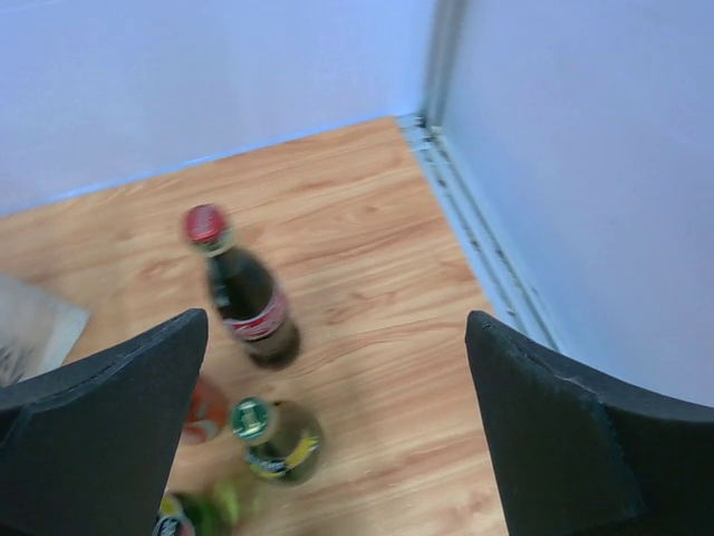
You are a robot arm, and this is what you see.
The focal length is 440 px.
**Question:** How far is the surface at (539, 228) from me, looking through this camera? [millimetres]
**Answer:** Around 493 millimetres.

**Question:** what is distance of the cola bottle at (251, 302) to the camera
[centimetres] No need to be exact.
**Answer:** It's about 33 centimetres away.

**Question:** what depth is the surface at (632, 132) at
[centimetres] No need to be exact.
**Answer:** It's about 33 centimetres away.

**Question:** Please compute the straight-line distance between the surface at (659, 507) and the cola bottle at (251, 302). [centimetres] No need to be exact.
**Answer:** Estimated: 29 centimetres.

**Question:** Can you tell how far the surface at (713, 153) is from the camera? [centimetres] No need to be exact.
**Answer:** The surface at (713, 153) sits about 28 centimetres away.

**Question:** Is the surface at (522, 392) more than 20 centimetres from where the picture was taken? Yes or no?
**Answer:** no

